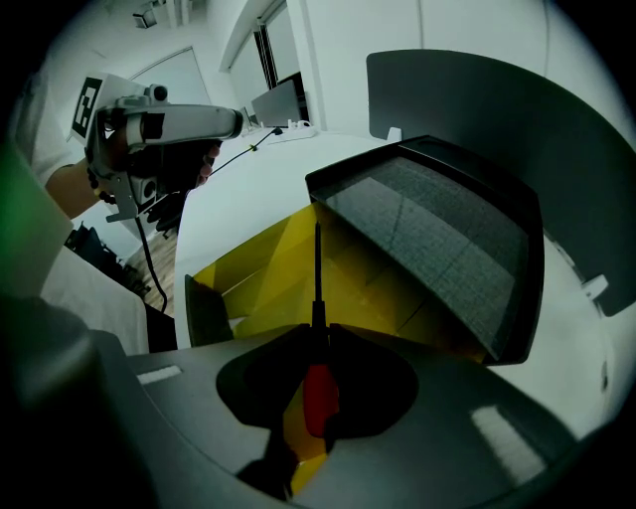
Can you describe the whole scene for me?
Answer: You are gripping a red-handled screwdriver with a thin dark shaft, with an open yellow container and a black-framed grey panel in front of you on a white table. On the left, a person's arm is next to a handheld device with a cable. A dark grey divider stands along the table's edge on the right, and there is a window and a monitor in the background.
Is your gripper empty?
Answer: No, it isn't.
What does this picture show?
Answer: Your gripper is holding a screwdriver with a red handle over a white table, in front of a yellow container and a black-framed grey panel.
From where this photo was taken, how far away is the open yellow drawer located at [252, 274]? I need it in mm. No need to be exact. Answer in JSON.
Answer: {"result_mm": 169}
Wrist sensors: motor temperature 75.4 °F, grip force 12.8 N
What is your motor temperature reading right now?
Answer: 75.4 °F
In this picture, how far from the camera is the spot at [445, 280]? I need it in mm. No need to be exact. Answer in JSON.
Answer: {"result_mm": 75}
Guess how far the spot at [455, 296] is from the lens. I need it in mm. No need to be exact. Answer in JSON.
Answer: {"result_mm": 68}
